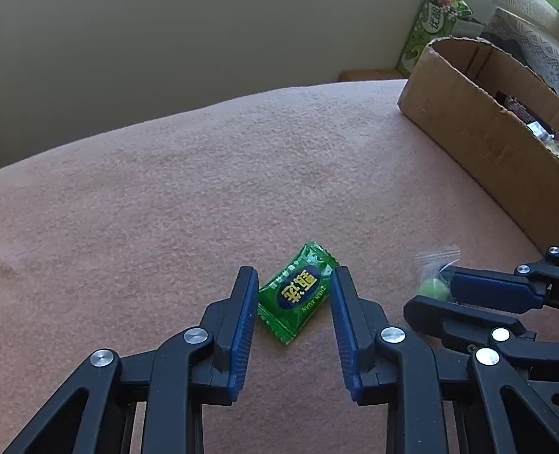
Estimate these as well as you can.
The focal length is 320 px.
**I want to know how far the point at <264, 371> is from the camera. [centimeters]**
11.8 centimeters.

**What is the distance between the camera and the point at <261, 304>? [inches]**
5.1 inches.

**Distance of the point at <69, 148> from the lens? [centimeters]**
16.0 centimeters.

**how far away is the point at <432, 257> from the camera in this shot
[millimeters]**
158 millimeters.

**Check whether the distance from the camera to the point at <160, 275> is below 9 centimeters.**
No.

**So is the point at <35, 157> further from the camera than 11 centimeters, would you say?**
Yes.

